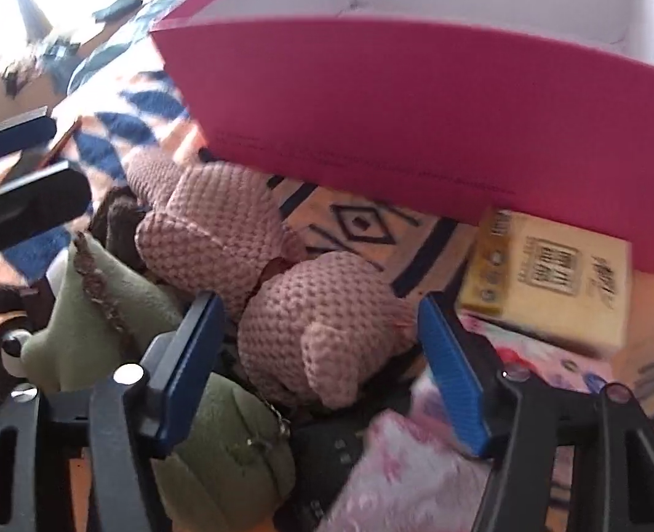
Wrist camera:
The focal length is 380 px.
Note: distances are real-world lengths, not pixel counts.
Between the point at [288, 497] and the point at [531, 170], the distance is 151 mm.
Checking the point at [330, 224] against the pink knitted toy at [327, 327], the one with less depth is the pink knitted toy at [327, 327].
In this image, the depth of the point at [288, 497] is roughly 119 mm.
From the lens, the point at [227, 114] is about 187 mm away.
